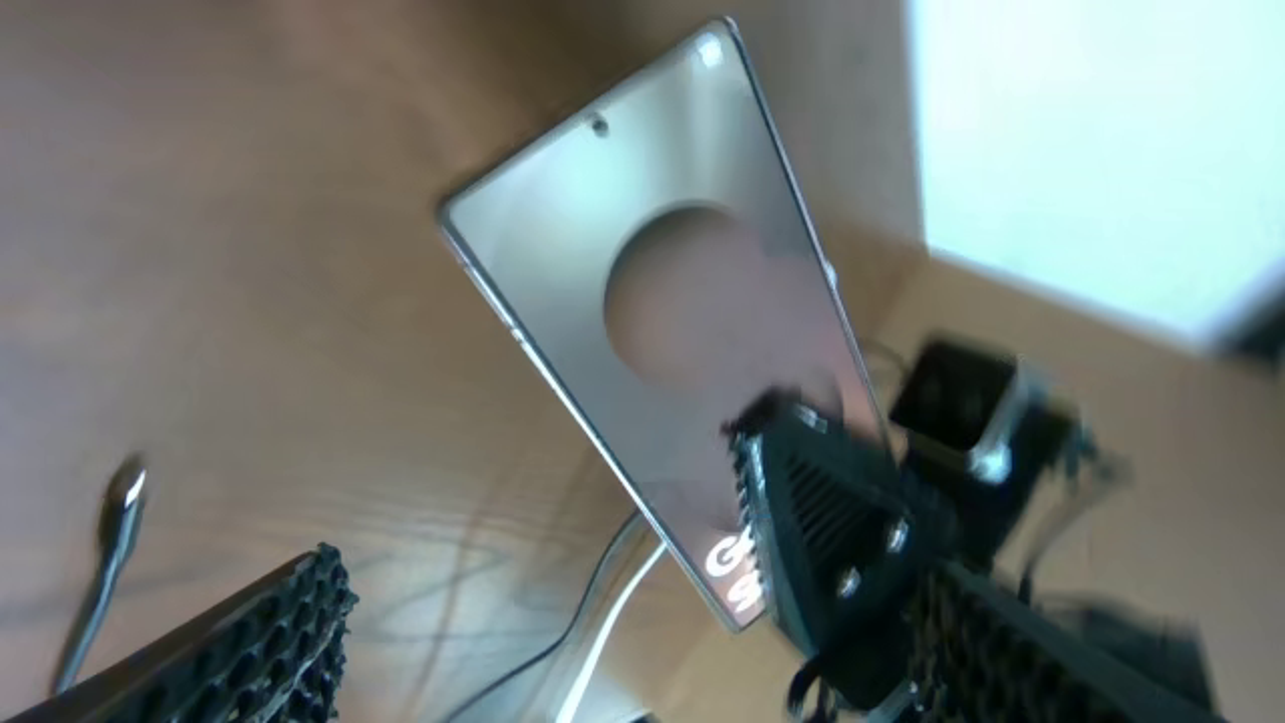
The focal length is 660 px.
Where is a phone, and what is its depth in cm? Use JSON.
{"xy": [631, 237], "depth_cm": 14.2}
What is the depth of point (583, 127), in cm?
13.0
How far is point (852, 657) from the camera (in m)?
0.190
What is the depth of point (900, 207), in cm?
79.3
